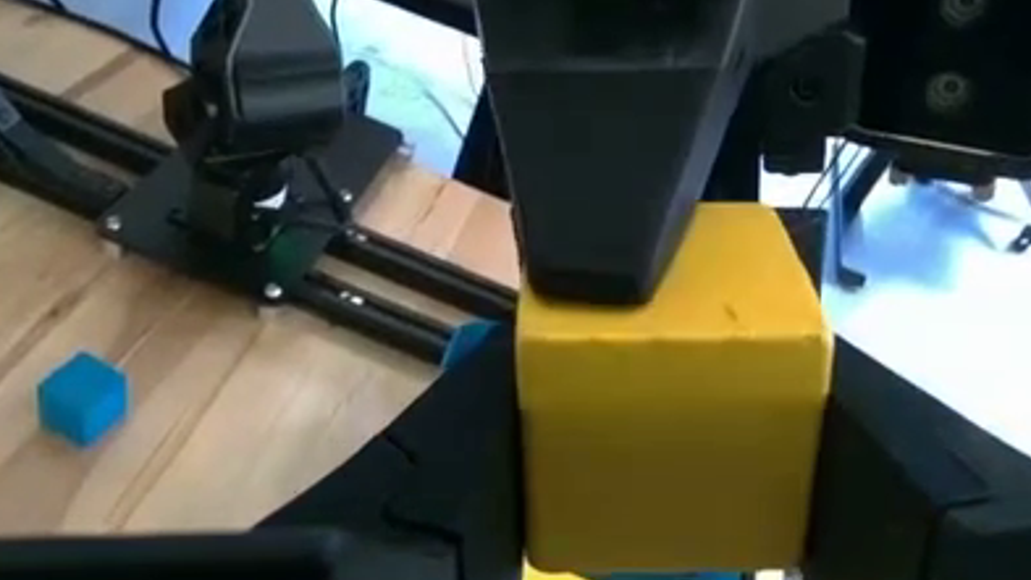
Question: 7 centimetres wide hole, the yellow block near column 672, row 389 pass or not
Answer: Yes.

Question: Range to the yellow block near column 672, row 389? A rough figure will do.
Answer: Depth: 8 centimetres.

